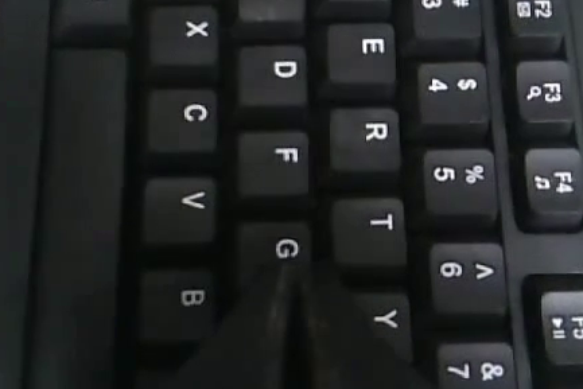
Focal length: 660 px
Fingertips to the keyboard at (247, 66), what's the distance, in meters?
Distance is 0.058 m.
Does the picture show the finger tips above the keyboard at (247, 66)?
No.
